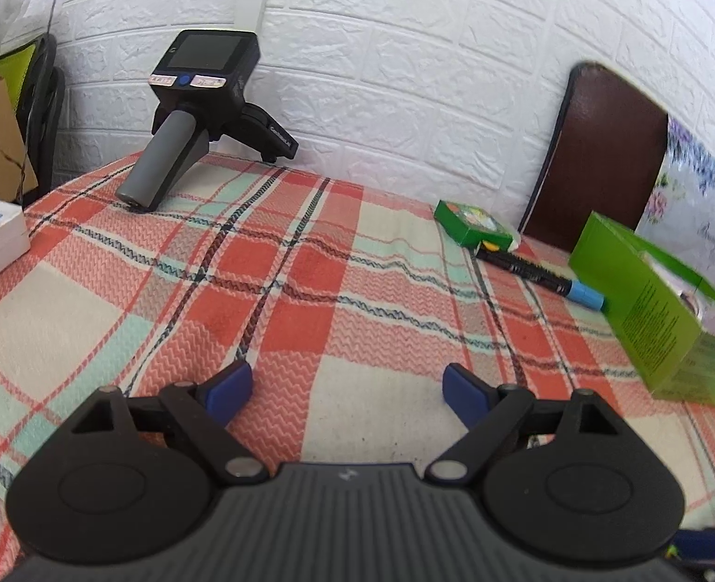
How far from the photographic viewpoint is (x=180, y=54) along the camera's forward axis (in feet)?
0.722

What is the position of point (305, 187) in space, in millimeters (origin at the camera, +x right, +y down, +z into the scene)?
(-50, -99, 319)

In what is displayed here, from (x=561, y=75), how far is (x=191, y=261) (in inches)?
16.80

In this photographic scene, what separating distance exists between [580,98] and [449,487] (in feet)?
1.410

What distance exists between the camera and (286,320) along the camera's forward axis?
0.554ft

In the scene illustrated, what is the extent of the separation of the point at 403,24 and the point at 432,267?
0.892 ft

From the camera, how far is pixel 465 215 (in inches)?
12.31

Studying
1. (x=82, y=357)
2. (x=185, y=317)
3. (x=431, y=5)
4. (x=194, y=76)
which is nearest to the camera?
(x=82, y=357)

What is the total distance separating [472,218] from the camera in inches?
12.15

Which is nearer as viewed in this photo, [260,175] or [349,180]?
[260,175]

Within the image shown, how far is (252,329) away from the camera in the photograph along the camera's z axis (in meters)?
0.159

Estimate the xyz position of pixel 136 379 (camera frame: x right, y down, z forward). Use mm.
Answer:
(-91, 37, 119)

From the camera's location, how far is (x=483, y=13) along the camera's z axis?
0.887 ft

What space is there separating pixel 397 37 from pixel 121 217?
0.322 meters

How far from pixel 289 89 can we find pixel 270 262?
0.251m

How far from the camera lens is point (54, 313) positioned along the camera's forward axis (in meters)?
0.130

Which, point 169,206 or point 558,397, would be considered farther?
point 169,206

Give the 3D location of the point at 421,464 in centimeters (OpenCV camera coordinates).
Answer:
(2.5, 6.8, 12.2)

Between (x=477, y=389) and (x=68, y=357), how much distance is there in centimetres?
17.5

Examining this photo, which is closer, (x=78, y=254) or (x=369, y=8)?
(x=78, y=254)

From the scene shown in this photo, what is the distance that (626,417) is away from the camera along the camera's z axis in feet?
0.538

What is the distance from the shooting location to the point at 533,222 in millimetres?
388

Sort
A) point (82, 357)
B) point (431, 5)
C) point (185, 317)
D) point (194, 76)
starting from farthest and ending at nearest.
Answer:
point (431, 5) → point (194, 76) → point (185, 317) → point (82, 357)
